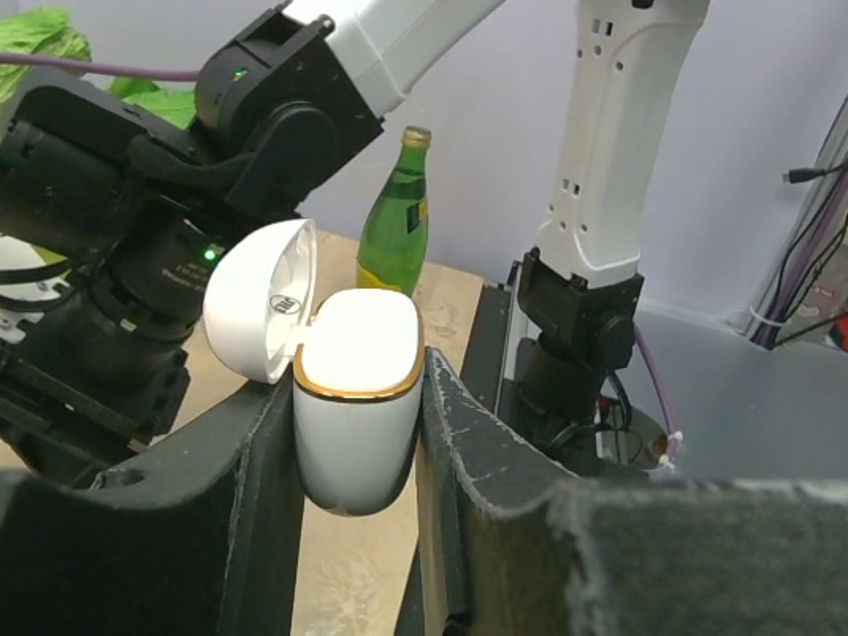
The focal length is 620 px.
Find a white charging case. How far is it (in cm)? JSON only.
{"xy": [352, 351], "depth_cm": 11.0}
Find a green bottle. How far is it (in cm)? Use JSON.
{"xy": [395, 232], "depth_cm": 60.5}
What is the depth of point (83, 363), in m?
0.288
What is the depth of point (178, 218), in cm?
26.2
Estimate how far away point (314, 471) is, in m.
0.106
